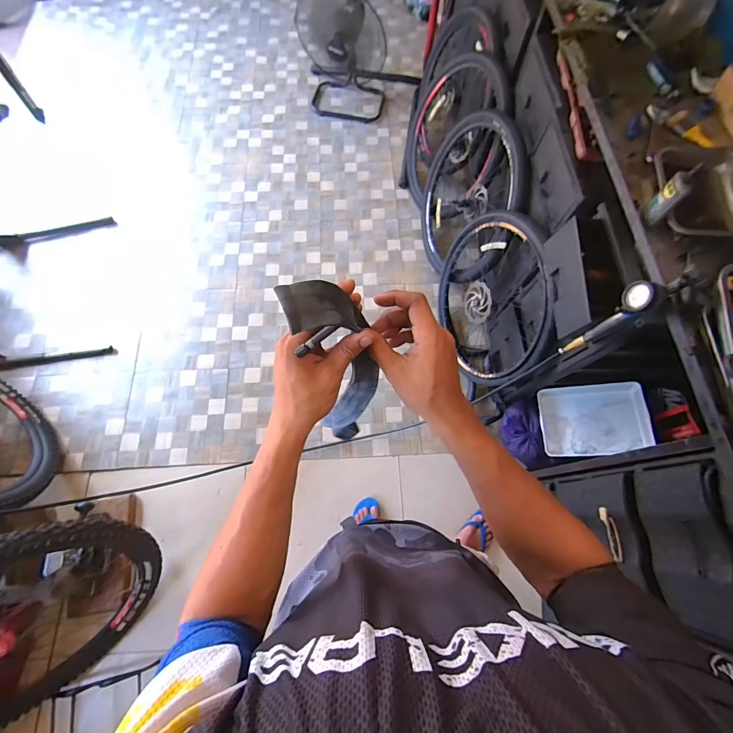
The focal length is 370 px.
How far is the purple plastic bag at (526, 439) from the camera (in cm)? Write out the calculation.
Endpoints: (517, 401), (531, 470)
True size ≈ 26.4 cm
Apparent size = √((531 - 517)² + (470 - 401)²) = 70 px
Depth = focal length · true size / apparent size = 370 · 26.4 / 70 = 139.5 cm
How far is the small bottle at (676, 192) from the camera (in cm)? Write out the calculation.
Endpoints: (700, 165), (646, 221)
True size ≈ 16.2 cm
Apparent size = √((700 - 646)² + (221 - 165)²) = 78 px
Depth = focal length · true size / apparent size = 370 · 16.2 / 78 = 76.8 cm
